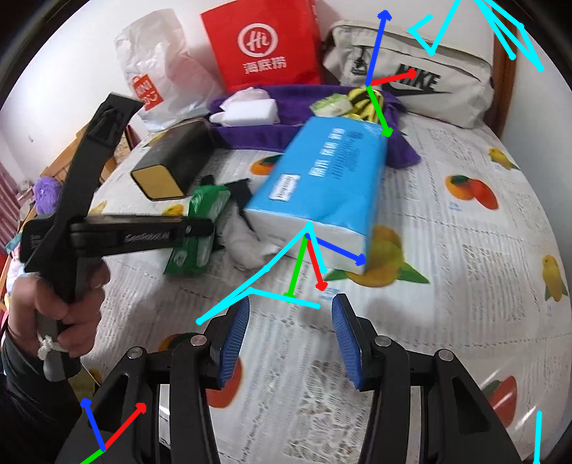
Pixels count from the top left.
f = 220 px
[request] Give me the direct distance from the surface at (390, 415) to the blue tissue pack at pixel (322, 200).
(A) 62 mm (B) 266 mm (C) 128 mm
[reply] C
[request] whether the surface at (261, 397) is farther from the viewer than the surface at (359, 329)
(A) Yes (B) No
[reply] A
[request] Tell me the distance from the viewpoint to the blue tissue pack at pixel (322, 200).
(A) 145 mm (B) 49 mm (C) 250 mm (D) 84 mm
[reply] A
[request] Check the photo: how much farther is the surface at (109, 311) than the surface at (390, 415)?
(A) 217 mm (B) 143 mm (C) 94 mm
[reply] B
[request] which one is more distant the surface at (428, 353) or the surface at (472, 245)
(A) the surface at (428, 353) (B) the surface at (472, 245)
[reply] B
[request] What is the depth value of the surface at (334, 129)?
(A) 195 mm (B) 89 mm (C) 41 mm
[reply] A
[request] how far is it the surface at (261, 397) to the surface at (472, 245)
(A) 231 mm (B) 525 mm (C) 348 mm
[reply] A
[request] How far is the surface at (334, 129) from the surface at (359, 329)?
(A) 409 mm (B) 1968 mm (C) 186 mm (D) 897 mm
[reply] C
